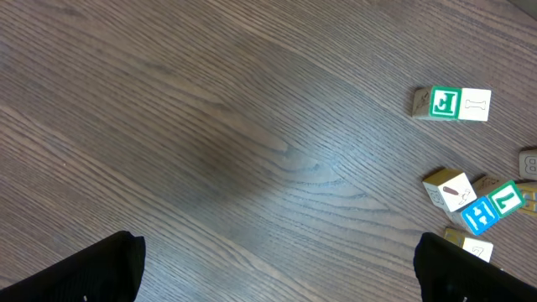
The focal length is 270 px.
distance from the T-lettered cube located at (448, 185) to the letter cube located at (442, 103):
0.08 meters
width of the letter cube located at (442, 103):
0.03 meters
